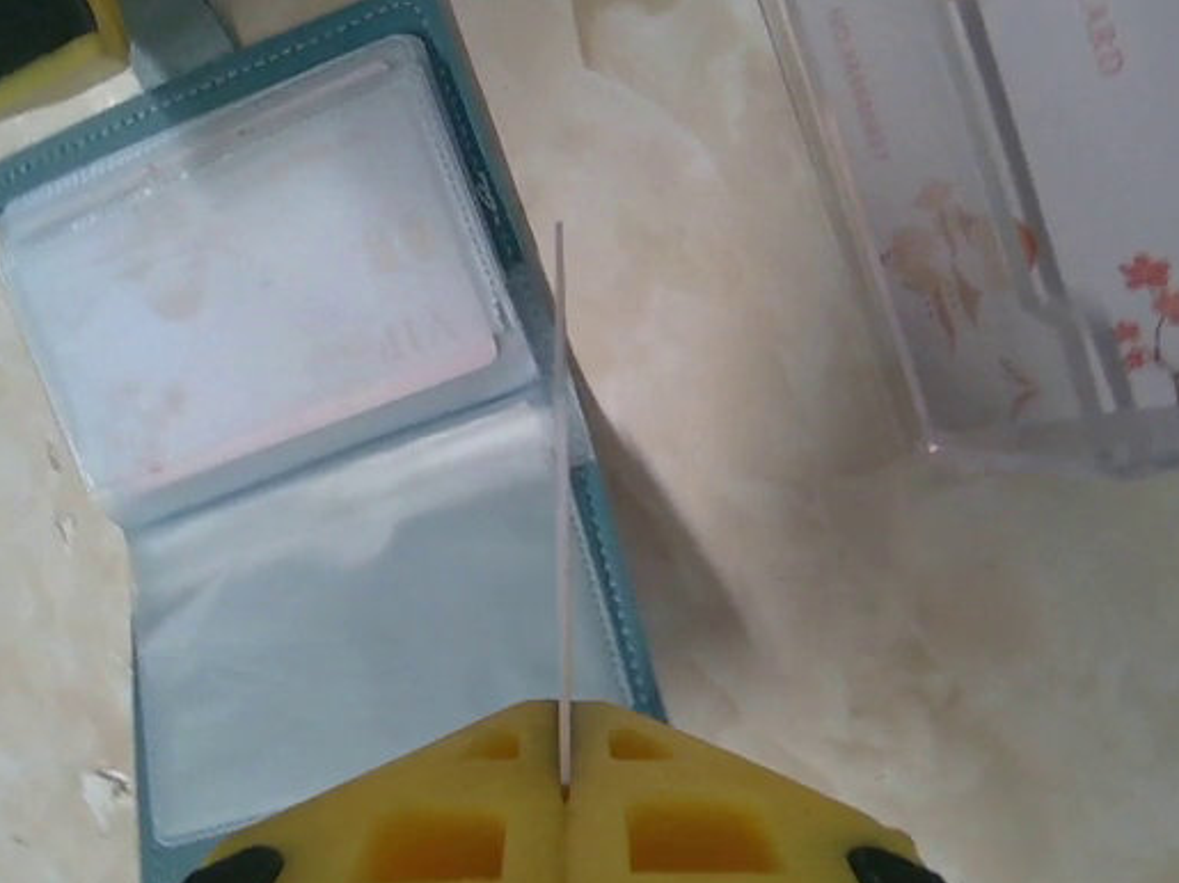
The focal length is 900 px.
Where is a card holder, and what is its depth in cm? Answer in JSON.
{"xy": [275, 284], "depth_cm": 17.3}
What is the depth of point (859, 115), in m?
0.167
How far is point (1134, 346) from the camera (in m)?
0.142
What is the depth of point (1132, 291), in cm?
13.9
